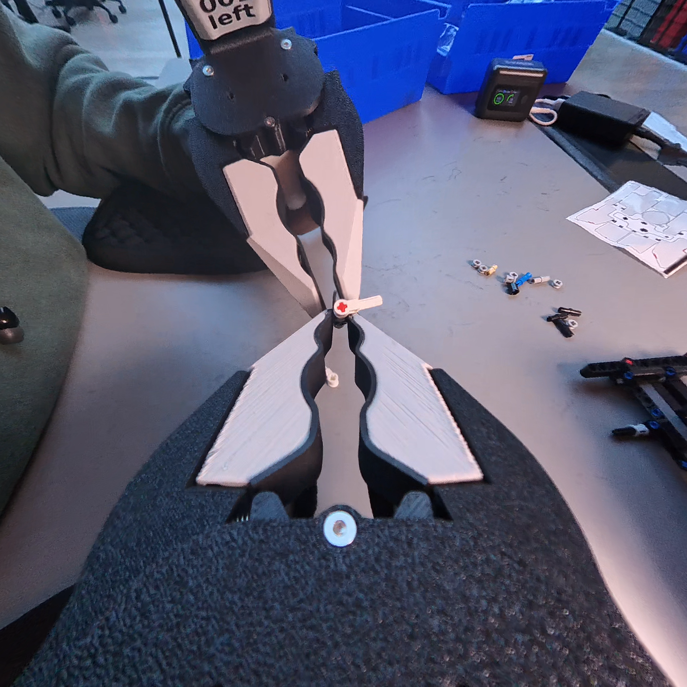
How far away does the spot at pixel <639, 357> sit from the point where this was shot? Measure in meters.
0.223 meters
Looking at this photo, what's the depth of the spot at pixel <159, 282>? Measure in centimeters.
24.8 centimeters
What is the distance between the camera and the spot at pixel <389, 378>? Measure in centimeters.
9.3 centimeters
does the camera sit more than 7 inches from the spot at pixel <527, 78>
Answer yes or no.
Yes
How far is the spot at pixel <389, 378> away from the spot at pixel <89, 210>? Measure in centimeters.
39.2 centimeters
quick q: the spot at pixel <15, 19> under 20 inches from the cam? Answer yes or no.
Yes
